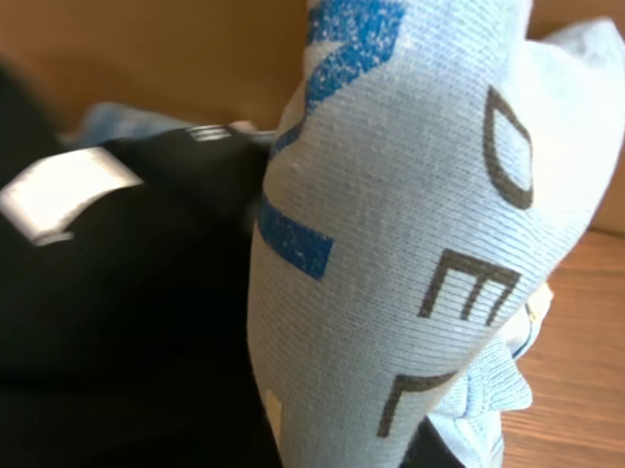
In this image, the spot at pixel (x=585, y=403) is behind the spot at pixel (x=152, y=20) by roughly 6.5cm.
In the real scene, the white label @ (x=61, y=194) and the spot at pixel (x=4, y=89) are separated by 6.7cm, point to point.
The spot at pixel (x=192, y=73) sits 25.5cm from the camera.
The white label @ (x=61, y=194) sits 16.5cm from the camera.
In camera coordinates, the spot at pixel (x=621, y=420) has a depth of 28.8cm.
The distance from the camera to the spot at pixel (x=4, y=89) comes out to 19.1cm.
